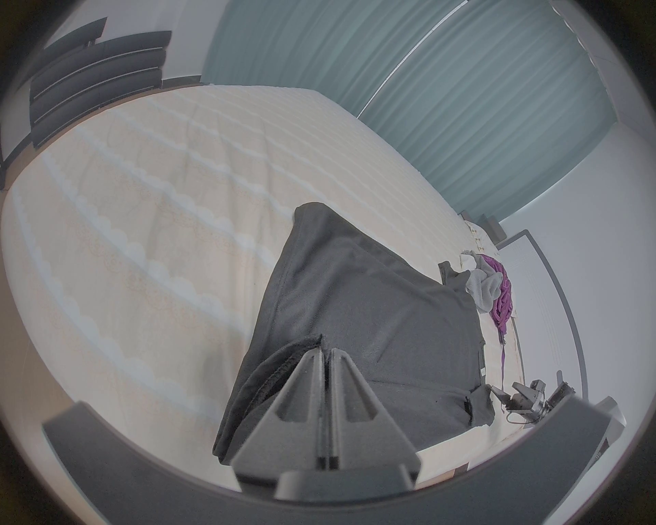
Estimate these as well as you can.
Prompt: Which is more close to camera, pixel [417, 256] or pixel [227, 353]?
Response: Pixel [227, 353]

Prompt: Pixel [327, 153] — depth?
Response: Around 39.0 centimetres

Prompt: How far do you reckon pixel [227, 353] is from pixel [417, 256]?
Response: Around 39.5 centimetres

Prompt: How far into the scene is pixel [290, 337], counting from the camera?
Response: Around 15.1 centimetres

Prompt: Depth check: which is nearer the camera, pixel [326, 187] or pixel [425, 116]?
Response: Pixel [326, 187]

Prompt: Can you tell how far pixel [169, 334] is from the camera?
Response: Around 10.6 centimetres

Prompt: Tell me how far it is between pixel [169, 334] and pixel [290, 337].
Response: Around 10.3 centimetres

